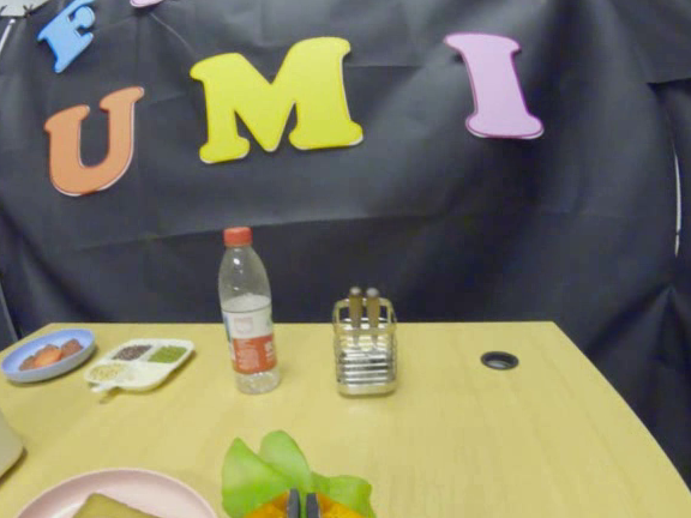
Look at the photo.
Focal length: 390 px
* **3D dist the spot at 473,181 to the light wooden tabletop at 503,452:** 601 mm.
* **dist the spot at 11,439 to the spot at 632,375:** 1215 mm.
* **nearer the camera, the light wooden tabletop at 503,452 or the spot at 527,380:** The light wooden tabletop at 503,452.
* **the spot at 11,439 camera distance:** 263 mm.
* **shallower of the spot at 467,470 and the spot at 473,181:** The spot at 467,470.
* **estimated depth of the spot at 145,506:** 231 mm.
* **estimated depth of the spot at 632,375:** 728 mm.
* **the spot at 275,142 z-depth:** 778 mm.
